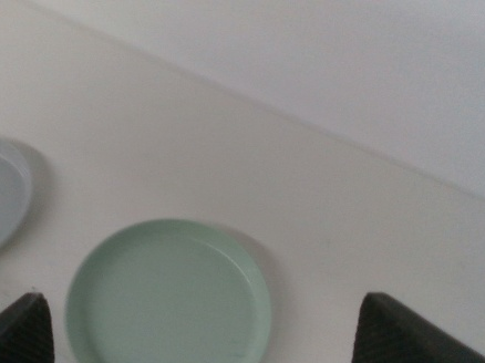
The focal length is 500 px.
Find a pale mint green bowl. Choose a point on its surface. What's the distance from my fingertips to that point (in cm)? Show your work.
Where the fingertips would meet: pixel (205, 331), depth ≈ 11.9 cm
Pale mint green bowl: pixel (168, 303), depth ≈ 47.6 cm
Ahead = object depth - fingertip depth = 47.6 - 11.9 = 35.7 cm
Right of the fingertips ≈ -1.5 cm
Down from the fingertips ≈ 6.9 cm
Distance = √(ahead² + right² + down²) = √(35.7² + (-1.5)² + 6.9²) = 36.4 cm
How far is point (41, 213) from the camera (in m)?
0.54
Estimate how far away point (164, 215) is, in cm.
53.6
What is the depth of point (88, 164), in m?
0.58
